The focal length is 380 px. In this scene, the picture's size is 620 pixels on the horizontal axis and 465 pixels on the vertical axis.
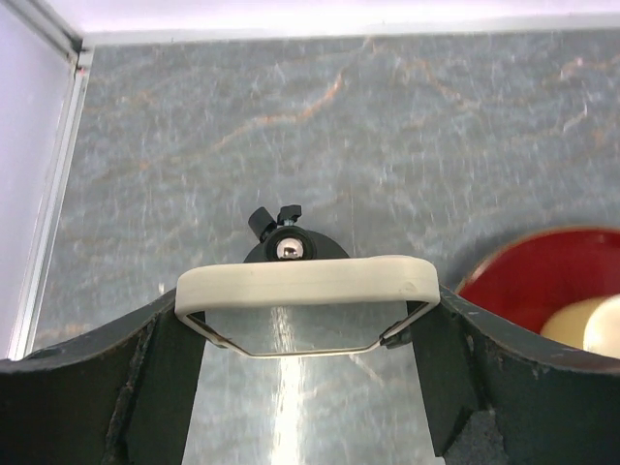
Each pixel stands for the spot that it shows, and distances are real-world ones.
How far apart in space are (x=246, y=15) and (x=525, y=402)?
1.782 feet

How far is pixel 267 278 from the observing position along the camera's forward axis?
10.1cm

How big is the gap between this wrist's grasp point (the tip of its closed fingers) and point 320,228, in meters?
0.28

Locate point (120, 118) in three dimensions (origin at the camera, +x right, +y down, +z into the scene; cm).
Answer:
(-25.3, -15.0, 48.8)

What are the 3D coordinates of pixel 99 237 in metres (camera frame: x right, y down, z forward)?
(-0.260, 0.004, 0.453)

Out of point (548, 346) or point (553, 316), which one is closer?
point (548, 346)

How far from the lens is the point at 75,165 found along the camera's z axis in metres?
0.48

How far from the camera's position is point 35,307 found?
44.4cm

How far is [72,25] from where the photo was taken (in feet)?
1.73

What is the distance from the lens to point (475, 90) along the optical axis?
17.30 inches

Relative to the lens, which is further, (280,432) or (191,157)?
(191,157)

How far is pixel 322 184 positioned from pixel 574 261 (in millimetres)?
272

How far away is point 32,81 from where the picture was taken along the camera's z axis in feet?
1.65

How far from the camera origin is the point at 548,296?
1.229 feet

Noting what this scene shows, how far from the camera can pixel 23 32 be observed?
488 mm

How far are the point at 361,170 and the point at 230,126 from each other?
0.17 metres

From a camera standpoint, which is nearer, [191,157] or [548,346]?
[548,346]

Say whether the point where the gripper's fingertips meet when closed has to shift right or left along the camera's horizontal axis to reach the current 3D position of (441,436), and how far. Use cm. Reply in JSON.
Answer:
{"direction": "right", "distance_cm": 3.9}

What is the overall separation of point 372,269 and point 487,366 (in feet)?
0.12

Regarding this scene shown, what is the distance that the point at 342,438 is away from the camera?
14.67 inches

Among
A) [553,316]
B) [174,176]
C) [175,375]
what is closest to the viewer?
[175,375]

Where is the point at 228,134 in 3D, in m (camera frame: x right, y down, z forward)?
(-0.107, -0.122, 0.464)

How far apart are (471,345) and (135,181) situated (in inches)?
18.29

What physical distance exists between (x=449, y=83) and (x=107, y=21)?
46.4cm

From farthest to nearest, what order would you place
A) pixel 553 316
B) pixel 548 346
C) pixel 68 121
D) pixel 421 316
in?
1. pixel 68 121
2. pixel 553 316
3. pixel 421 316
4. pixel 548 346

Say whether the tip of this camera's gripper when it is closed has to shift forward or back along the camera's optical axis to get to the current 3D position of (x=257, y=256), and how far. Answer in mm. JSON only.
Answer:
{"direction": "forward", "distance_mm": 184}

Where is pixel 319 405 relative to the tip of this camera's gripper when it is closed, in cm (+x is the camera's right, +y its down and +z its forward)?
(0.5, 15.4, 23.3)
